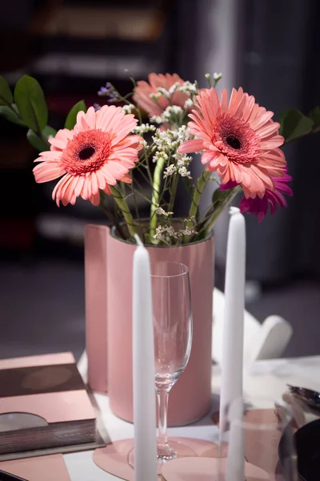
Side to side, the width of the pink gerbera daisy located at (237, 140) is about 11.4 centimeters.
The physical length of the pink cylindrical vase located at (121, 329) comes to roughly 18.9 centimeters.
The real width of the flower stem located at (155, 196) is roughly 0.7 centimeters.
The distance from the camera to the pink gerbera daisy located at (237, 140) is 106.2 centimeters.
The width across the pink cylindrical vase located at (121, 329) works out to 10.9 centimeters.
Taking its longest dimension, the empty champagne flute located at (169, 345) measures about 19.6 centimeters.
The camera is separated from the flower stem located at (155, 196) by 114.2 centimeters.
